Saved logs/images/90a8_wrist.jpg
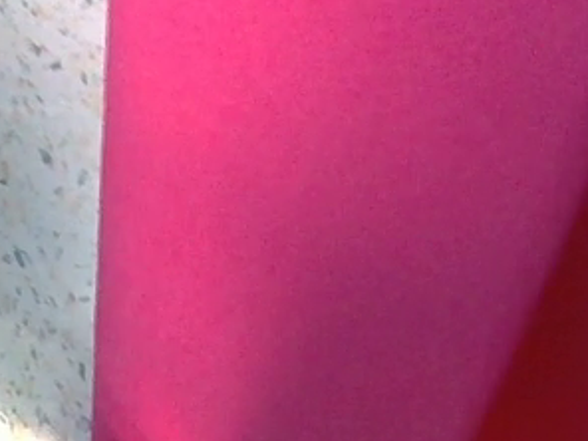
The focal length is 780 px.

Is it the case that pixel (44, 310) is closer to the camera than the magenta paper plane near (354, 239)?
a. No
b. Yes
a
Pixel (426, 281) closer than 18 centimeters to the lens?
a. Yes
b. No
a
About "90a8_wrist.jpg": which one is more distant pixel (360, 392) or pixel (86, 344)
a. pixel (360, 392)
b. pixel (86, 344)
b
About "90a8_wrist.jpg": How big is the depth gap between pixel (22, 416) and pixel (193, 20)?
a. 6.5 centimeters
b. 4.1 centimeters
a
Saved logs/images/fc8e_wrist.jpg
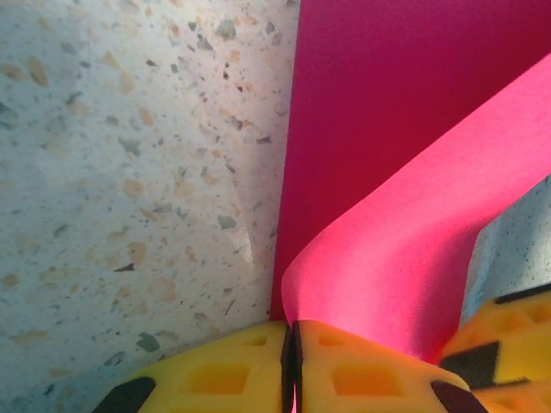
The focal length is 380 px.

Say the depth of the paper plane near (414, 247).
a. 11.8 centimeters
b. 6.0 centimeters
a
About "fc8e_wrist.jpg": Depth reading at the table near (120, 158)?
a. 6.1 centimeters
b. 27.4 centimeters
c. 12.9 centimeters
a
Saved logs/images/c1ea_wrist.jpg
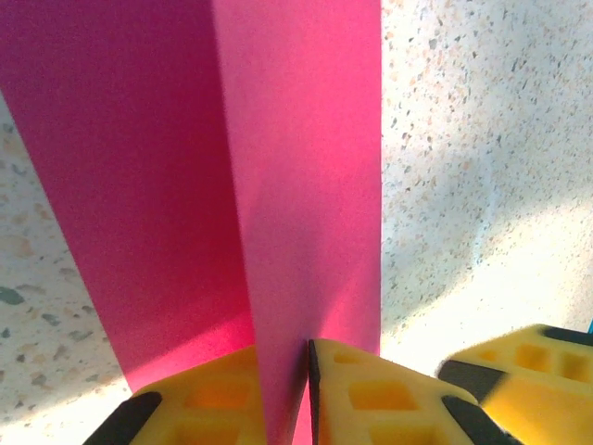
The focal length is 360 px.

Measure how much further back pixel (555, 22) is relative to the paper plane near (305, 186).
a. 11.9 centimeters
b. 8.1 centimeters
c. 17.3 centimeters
b
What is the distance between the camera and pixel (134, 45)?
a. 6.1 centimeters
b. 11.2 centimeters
a
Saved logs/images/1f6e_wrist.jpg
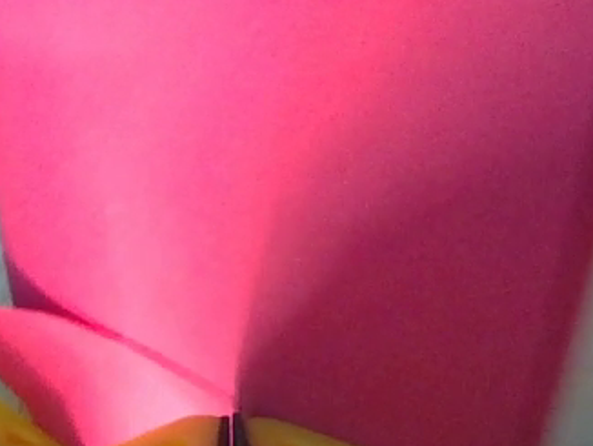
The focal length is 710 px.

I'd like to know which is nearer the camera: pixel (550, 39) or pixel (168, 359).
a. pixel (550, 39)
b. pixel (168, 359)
a
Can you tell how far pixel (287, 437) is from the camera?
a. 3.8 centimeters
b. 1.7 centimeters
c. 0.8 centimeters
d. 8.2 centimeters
d
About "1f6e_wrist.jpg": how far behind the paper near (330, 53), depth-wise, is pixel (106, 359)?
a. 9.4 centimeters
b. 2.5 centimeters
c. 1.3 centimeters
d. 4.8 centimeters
d
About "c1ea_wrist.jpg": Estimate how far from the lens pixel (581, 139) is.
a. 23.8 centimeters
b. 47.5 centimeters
a
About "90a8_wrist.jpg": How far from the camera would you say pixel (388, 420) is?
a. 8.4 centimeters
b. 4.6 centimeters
a
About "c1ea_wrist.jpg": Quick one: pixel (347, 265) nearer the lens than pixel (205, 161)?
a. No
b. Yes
a
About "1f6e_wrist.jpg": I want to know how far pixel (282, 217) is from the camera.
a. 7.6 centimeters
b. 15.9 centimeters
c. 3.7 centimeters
a
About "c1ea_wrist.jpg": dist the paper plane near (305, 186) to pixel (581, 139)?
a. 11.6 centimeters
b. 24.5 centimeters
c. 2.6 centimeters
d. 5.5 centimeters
b
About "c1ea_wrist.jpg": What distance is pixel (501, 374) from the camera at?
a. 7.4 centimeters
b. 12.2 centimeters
b
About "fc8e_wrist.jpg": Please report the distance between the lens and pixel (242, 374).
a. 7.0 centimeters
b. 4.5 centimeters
a
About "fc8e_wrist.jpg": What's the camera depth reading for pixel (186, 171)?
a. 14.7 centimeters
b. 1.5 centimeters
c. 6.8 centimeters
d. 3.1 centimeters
c
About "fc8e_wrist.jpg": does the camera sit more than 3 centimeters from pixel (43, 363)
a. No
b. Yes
b
